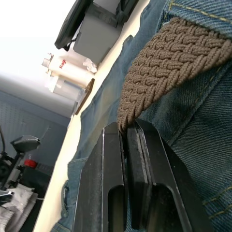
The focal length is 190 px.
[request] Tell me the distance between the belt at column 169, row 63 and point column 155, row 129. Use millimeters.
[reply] 25
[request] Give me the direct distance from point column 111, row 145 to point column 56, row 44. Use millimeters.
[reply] 652
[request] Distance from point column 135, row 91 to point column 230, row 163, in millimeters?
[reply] 49
